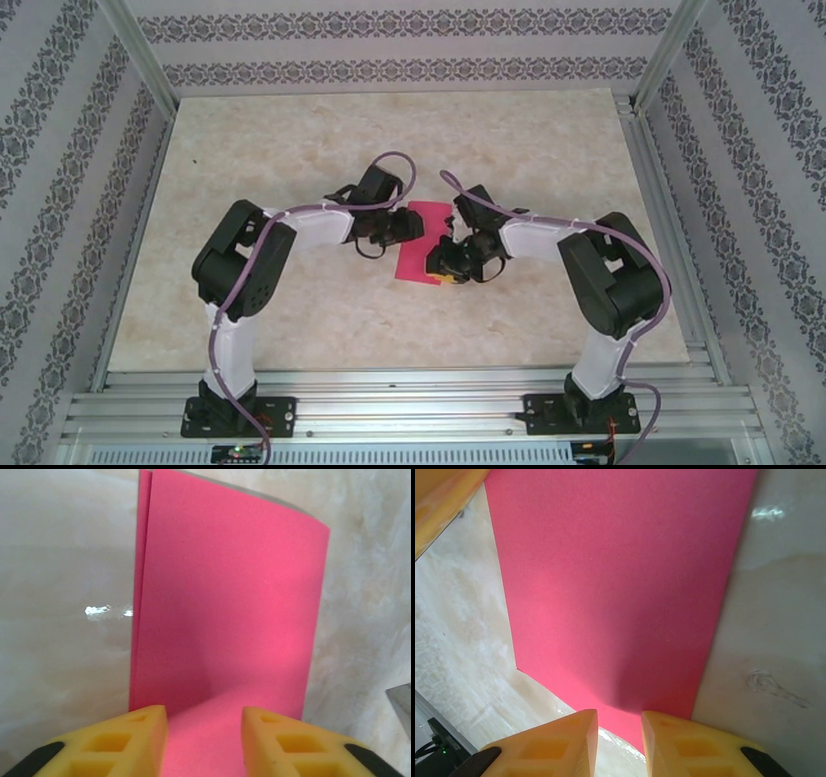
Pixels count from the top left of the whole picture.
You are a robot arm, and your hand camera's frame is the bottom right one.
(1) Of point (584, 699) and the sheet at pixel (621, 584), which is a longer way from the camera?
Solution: point (584, 699)
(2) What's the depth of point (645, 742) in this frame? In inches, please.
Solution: 3.5 in
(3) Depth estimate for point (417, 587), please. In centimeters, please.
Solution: 19.6 cm
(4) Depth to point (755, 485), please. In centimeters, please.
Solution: 4.6 cm
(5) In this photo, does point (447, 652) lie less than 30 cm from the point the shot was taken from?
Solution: yes
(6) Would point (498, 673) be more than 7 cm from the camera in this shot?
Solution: yes
